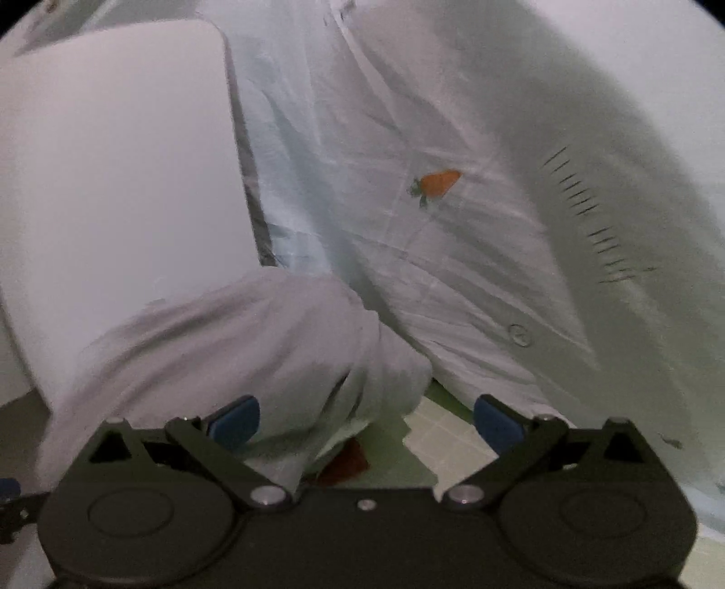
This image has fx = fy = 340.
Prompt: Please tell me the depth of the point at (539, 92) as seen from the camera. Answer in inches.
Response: 8.7

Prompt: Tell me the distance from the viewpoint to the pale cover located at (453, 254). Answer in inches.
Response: 15.5

